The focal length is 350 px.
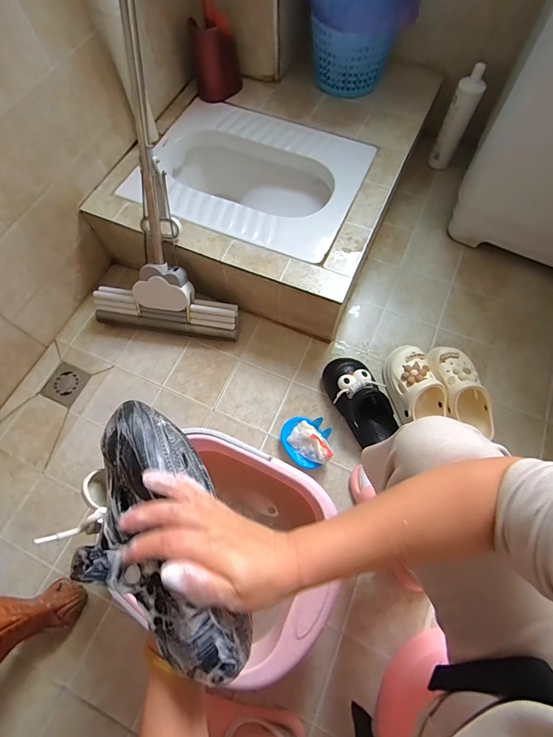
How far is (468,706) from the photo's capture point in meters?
0.353

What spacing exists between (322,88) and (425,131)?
1.281ft

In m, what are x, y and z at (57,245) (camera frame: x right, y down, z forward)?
(-0.540, -0.303, 0.859)

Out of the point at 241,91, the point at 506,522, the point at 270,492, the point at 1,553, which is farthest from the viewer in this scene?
the point at 241,91

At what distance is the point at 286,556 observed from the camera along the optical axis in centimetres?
30.0

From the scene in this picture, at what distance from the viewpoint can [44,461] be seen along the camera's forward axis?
83.4 centimetres

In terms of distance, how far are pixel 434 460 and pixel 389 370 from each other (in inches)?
20.54

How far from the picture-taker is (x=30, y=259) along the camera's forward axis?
2.664ft

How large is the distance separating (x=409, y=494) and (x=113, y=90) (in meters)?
1.068

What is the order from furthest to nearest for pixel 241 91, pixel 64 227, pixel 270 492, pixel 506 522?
pixel 241 91 > pixel 64 227 > pixel 270 492 > pixel 506 522

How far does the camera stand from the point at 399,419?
32.99 inches

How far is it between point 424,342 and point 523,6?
93.2 cm

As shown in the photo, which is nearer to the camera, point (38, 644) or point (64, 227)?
point (38, 644)

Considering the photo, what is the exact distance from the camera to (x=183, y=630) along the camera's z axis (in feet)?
0.903

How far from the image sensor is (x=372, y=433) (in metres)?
0.798

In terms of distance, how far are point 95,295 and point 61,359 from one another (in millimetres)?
199

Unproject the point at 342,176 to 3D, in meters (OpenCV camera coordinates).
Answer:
(0.176, -0.510, 0.929)

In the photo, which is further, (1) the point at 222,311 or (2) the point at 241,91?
(2) the point at 241,91

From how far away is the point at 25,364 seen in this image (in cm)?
89.5

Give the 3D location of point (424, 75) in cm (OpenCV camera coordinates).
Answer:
(42.3, -83.9, 99.9)

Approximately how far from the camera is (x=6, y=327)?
0.813 m

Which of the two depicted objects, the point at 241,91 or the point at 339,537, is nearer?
the point at 339,537

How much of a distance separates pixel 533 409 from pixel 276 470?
651mm
